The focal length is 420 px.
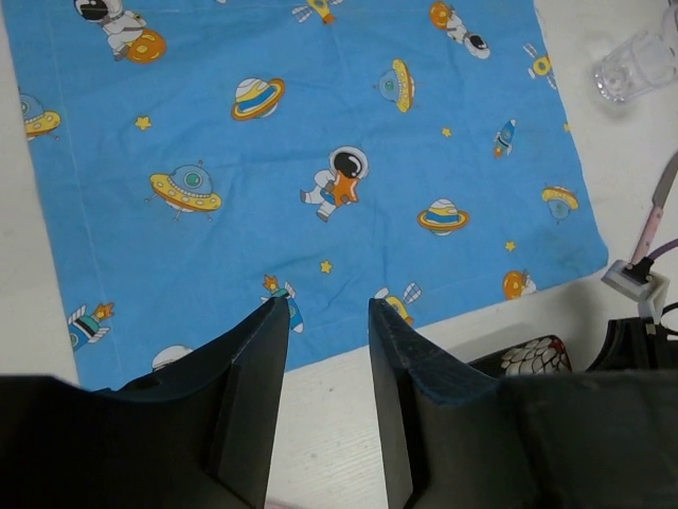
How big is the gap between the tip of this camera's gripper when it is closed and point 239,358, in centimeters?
6.3

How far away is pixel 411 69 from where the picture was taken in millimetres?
437

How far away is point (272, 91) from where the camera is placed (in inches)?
15.02

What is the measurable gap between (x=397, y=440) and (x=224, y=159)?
0.33 metres

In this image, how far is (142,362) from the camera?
32.1 cm

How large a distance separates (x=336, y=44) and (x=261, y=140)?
0.13m

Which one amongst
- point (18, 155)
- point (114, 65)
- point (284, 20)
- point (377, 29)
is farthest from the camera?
point (377, 29)

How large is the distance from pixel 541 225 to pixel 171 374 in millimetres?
473

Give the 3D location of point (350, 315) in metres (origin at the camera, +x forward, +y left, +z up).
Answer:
(0.381, -0.007, -0.050)

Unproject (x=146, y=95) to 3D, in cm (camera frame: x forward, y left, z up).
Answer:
(34.6, 16.4, 13.8)

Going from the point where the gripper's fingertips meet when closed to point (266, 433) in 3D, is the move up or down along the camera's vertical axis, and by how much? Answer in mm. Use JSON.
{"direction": "down", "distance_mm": 30}

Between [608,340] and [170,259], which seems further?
[608,340]

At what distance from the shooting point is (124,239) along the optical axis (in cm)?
32.6

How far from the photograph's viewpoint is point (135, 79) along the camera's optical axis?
34.5 centimetres

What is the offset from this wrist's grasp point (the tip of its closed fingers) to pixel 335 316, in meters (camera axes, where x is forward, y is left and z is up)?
(0.227, 0.000, -0.034)

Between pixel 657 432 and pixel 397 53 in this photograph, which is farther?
pixel 397 53

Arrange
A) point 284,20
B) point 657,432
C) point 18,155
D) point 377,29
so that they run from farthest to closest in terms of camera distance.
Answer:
point 377,29 > point 284,20 > point 18,155 > point 657,432

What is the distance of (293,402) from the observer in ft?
1.16

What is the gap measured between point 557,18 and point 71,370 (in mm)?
656

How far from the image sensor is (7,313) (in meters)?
0.30

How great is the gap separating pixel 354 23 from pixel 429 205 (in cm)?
20.2

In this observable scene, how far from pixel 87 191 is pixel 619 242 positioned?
57.5 cm

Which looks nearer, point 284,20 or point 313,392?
point 313,392

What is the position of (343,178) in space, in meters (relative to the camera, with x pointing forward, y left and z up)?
(0.393, -0.002, 0.077)

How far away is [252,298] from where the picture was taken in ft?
1.16

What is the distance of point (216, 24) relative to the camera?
0.38 metres

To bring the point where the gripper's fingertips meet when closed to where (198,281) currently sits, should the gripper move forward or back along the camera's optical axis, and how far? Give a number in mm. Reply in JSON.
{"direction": "forward", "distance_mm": 191}
